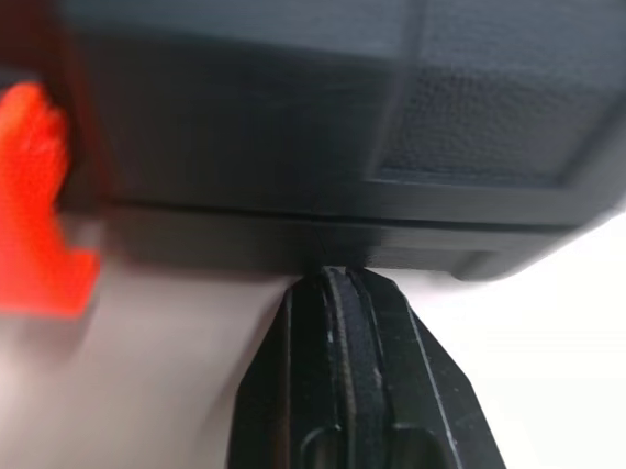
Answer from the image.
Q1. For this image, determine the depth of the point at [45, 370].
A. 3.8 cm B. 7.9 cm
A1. B.

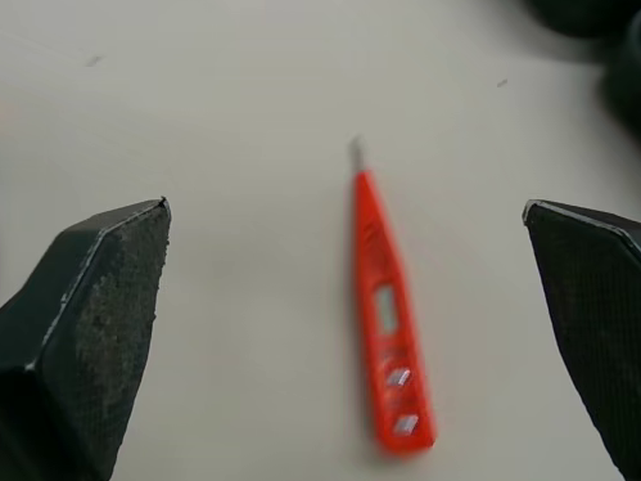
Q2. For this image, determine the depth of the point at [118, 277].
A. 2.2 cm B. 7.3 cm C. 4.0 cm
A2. B.

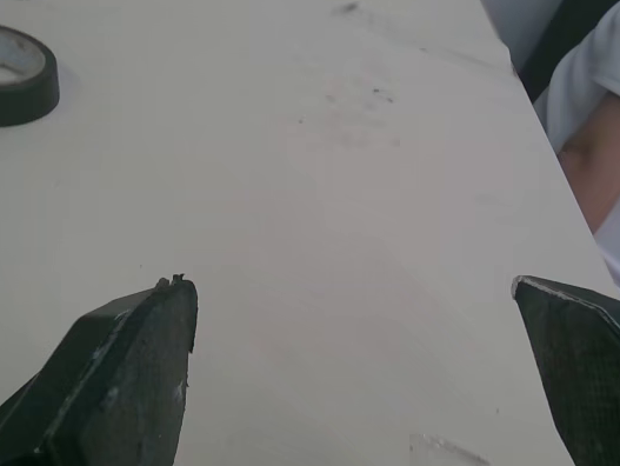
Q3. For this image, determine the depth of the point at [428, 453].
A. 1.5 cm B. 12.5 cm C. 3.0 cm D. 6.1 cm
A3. B.

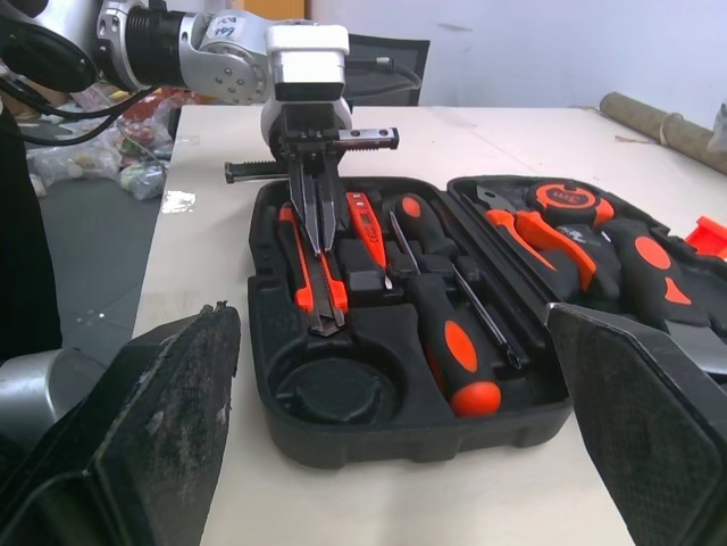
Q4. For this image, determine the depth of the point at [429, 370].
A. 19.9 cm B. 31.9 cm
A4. A.

